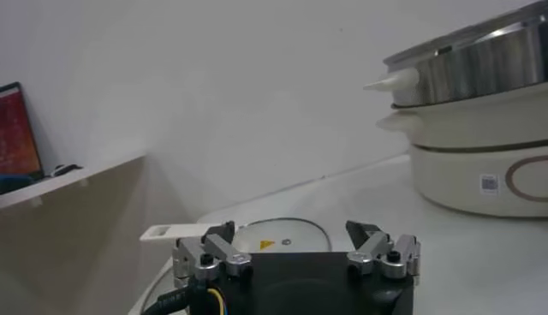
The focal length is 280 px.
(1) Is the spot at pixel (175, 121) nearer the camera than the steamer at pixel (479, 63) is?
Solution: No
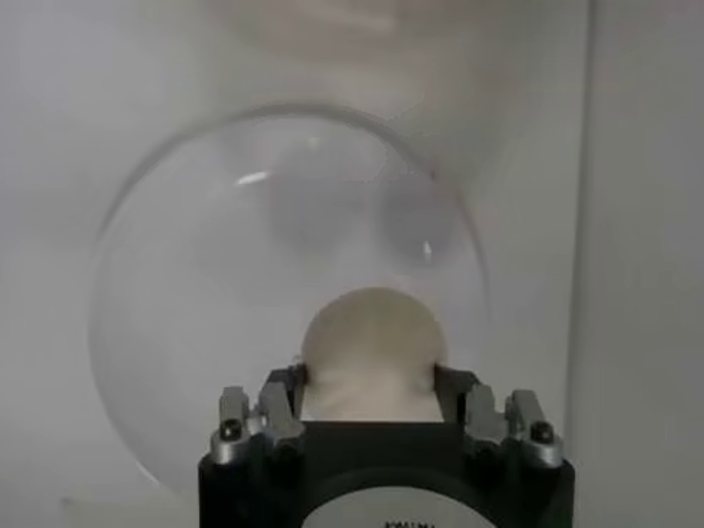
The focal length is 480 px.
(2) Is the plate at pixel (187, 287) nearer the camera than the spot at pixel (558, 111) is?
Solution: Yes
